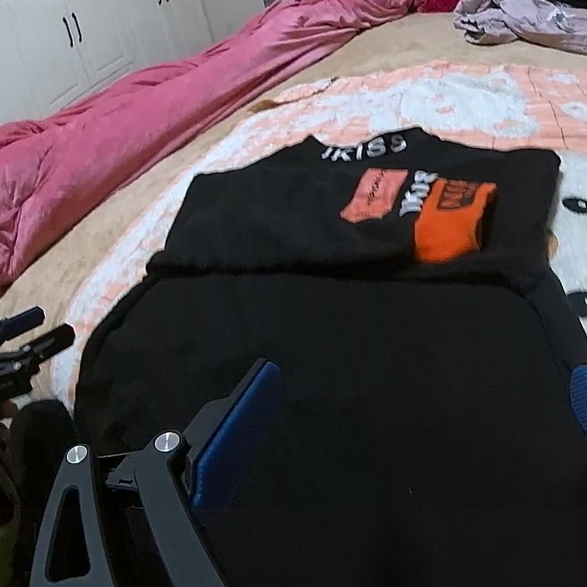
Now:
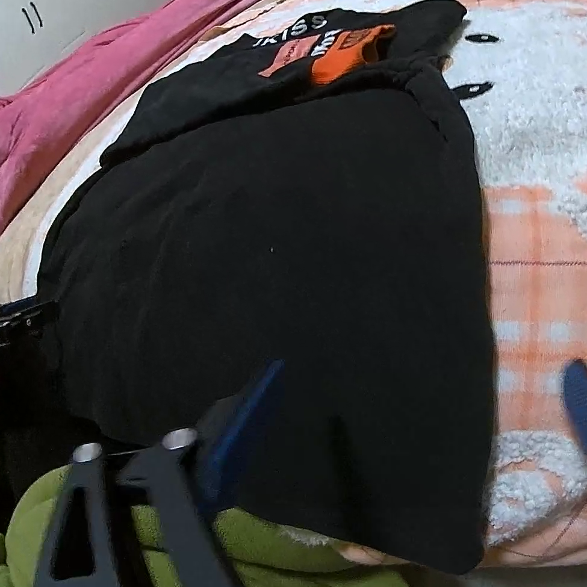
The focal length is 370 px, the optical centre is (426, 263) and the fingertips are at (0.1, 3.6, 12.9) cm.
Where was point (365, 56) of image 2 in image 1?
[477, 239]
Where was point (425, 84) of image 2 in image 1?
[549, 301]
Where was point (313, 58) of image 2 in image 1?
[410, 218]
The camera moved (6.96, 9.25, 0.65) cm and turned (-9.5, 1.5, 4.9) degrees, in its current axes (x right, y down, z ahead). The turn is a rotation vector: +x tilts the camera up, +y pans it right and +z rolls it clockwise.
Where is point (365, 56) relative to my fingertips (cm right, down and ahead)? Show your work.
Match in image 1: (477, 239)
Lens distortion: too large to triangulate
Depth ~ 24.8 cm
Right of the camera ~ -4.7 cm
Down from the camera ~ -15.8 cm
From the fingertips = (right, down, depth) - fingertips = (-4.7, -15.8, 24.8) - (0.1, 3.6, 12.9) = (-4.8, -19.4, 11.9) cm
Between the fingers? no
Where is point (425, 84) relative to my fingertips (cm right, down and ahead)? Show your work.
Match in image 1: (549, 301)
Lens distortion: too large to triangulate
Depth ~ 20.9 cm
Right of the camera ~ -0.1 cm
Down from the camera ~ -11.0 cm
From the fingertips = (right, down, depth) - fingertips = (-0.1, -11.0, 20.9) - (0.1, 3.6, 12.9) = (-0.2, -14.6, 8.0) cm
Between the fingers? no
